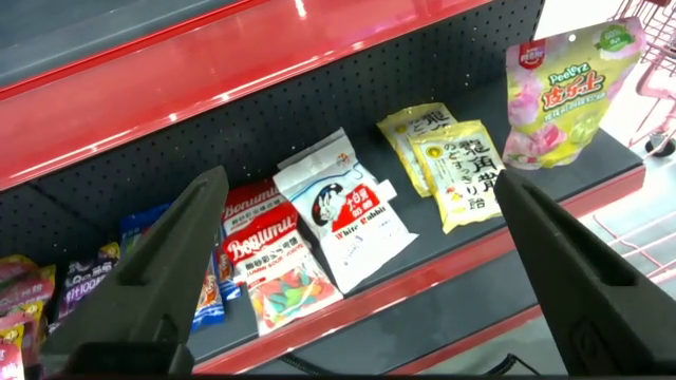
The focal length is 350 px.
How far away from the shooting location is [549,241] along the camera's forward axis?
9.9 cm

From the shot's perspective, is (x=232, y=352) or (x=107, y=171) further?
(x=107, y=171)

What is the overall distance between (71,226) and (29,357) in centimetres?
19.7

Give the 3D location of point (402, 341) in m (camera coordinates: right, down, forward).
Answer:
(0.154, 0.337, 0.814)

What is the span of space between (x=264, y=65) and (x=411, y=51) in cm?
47.3

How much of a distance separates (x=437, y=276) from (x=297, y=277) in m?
0.206

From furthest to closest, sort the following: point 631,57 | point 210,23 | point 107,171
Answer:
point 107,171 > point 631,57 > point 210,23

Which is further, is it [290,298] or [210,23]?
[290,298]

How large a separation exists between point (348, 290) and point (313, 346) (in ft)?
1.328

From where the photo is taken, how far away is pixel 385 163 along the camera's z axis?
61.5 centimetres

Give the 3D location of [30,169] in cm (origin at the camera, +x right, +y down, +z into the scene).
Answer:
(-14.7, -1.3, 16.8)

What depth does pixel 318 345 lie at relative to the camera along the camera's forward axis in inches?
32.67

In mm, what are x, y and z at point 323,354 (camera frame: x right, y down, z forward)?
(-31, 370, 821)

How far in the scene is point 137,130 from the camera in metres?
0.171

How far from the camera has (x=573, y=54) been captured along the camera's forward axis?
454 millimetres

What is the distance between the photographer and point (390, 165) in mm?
610

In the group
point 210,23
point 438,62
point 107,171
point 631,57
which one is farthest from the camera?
point 438,62

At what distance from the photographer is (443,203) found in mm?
529

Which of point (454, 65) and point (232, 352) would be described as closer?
point (232, 352)

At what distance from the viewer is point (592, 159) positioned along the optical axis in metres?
0.556

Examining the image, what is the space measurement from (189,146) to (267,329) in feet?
1.022

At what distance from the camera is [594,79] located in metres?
0.467

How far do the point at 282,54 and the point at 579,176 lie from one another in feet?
1.805
